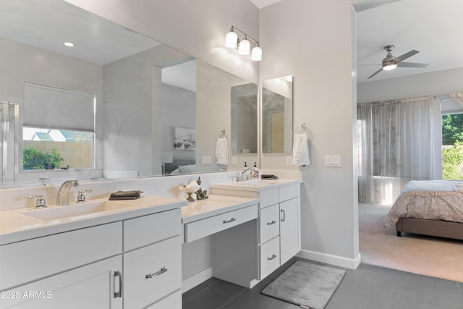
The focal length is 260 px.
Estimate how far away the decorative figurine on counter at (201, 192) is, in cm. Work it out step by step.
Endpoints: (199, 176), (202, 199)
True size ≈ 19.2 cm
Apparent size = √((202 − 199)² + (199 − 176)²) = 23 px
Depth = focal length × true size ÷ apparent size = 260 × 19.2 ÷ 23 = 217.0 cm
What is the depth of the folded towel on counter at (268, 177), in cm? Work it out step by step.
Endpoints: (260, 176), (277, 177)
True size ≈ 19.8 cm
Apparent size = √((277 − 260)² + (177 − 176)²) = 17 px
Depth = focal length × true size ÷ apparent size = 260 × 19.8 ÷ 17 = 302.8 cm
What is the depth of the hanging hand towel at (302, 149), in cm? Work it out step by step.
Endpoints: (301, 133), (301, 166)
True size ≈ 34.6 cm
Apparent size = 166 − 133 = 33 px
Depth = focal length × true size ÷ apparent size = 260 × 34.6 ÷ 33 = 272.6 cm
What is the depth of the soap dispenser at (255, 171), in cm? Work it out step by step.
Endpoints: (256, 162), (254, 178)
True size ≈ 18.6 cm
Apparent size = √((256 − 254)² + (178 − 162)²) = 16 px
Depth = focal length × true size ÷ apparent size = 260 × 18.6 ÷ 16 = 302.2 cm
